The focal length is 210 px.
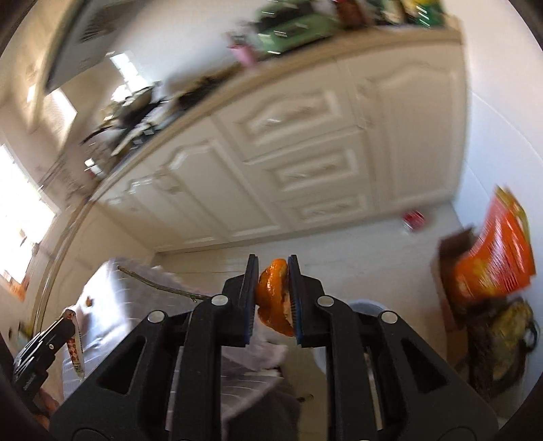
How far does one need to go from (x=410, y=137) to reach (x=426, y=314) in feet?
2.12

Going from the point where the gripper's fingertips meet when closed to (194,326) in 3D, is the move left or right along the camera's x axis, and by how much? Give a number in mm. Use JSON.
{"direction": "left", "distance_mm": 29}

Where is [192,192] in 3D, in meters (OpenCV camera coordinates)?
(-0.359, -0.075, 0.883)

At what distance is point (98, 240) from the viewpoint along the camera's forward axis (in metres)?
1.07

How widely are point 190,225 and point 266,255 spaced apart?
45.9cm

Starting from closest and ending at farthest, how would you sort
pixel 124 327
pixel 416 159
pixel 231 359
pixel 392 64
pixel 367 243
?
pixel 124 327 → pixel 231 359 → pixel 392 64 → pixel 416 159 → pixel 367 243

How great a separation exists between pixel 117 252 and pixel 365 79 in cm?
170.5

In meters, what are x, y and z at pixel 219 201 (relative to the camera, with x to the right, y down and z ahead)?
(-0.240, -0.035, 0.915)

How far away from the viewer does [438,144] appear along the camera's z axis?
53.0 cm

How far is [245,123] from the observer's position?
600mm

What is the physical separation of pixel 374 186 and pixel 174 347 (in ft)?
2.63

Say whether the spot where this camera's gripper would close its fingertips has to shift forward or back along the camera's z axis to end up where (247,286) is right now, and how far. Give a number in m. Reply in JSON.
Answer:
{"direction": "back", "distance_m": 0.036}

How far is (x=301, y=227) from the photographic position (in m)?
0.99

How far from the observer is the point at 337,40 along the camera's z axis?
44.1 centimetres

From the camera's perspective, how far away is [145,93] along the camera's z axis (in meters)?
0.83

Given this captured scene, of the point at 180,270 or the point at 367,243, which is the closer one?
the point at 367,243

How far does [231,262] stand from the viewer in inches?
46.95

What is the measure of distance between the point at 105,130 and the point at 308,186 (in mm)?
1105

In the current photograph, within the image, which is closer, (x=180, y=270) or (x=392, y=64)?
(x=392, y=64)

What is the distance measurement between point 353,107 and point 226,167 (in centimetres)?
48.4

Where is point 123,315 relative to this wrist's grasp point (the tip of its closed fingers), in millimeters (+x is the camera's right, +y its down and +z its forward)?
(-238, 132, 107)

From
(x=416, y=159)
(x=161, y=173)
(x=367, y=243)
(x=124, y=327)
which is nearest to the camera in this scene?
(x=124, y=327)

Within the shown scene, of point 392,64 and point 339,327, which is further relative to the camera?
point 392,64

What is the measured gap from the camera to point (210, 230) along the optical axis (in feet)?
3.67

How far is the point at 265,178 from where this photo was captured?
0.78 metres

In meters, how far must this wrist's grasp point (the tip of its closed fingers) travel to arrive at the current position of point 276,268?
0.02

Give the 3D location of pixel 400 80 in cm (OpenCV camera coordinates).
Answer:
(34.9, -35.2, 41.4)
